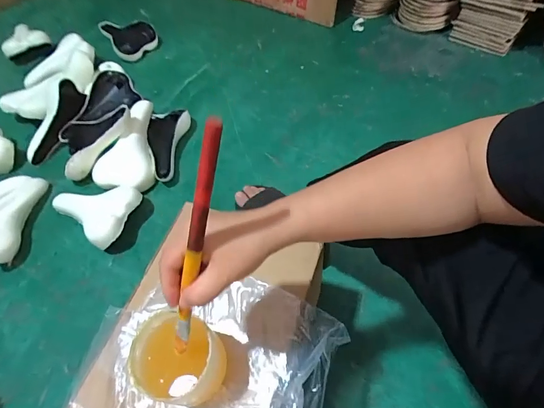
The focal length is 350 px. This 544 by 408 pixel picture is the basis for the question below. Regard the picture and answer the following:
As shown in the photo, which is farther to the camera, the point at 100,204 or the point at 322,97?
the point at 322,97

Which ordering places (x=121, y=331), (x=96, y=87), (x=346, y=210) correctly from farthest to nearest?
(x=96, y=87) → (x=121, y=331) → (x=346, y=210)

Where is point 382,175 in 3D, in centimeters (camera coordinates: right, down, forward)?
(10.1, -2.6, 32.3)

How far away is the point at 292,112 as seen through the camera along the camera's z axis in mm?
1064

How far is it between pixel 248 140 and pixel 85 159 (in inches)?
16.65

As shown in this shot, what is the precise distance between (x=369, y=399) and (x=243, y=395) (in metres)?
0.316

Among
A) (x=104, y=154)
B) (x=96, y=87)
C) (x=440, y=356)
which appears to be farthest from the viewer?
(x=96, y=87)

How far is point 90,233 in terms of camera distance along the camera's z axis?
0.804 meters

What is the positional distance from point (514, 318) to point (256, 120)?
0.839 metres

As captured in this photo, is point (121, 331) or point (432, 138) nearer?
point (432, 138)

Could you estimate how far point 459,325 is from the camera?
0.378 m

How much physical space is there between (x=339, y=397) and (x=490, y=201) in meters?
0.502

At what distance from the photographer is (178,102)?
1.111m

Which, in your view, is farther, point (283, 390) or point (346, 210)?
point (283, 390)

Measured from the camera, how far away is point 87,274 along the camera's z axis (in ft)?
2.643

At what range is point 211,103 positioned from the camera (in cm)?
110.9

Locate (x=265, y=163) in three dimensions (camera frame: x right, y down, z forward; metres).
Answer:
(-0.018, -0.108, 0.938)

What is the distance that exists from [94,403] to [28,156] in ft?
2.629

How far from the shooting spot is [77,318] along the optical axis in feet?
2.500

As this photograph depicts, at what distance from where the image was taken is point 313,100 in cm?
106.8

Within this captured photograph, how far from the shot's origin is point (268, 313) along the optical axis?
48.8 centimetres

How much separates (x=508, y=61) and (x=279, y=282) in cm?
109.1

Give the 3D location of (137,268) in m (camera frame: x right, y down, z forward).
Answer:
(-0.314, 0.152, 0.826)
